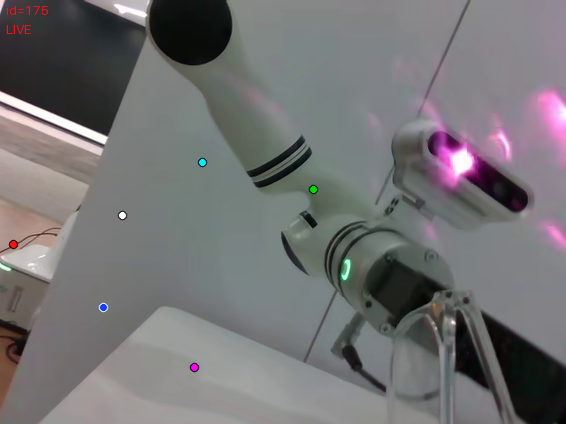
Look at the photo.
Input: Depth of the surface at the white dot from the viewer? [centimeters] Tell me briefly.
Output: That's 71.6 centimeters.
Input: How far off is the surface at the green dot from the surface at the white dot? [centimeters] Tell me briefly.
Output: approx 36.6 centimeters
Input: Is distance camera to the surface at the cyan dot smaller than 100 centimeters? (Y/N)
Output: Y
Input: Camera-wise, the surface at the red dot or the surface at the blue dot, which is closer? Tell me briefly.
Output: The closer one is the surface at the blue dot.
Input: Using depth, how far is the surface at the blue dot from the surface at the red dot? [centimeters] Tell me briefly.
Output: 202.0 centimeters or so.
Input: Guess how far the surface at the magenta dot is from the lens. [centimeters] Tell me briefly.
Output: 55.3 centimeters.
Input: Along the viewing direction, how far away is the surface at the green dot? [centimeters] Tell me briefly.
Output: Roughly 44.3 centimeters.
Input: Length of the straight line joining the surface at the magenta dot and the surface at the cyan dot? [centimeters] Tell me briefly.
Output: Around 27.5 centimeters, point to point.
